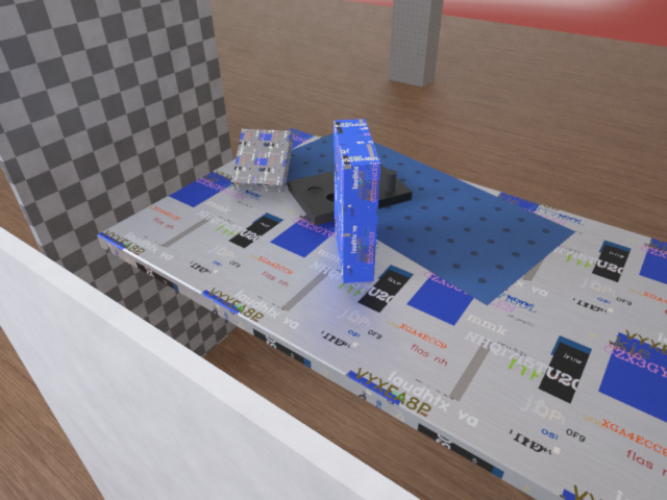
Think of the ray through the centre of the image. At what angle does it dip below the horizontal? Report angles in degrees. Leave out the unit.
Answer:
38
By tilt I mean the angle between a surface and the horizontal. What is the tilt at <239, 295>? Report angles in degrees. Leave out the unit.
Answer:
0
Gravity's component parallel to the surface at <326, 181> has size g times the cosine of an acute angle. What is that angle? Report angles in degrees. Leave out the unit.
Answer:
90
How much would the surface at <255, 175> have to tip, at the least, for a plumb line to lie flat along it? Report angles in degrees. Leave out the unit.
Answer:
60
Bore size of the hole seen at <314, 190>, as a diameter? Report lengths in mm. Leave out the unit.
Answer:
28
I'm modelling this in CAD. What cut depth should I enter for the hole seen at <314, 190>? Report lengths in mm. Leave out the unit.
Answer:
3
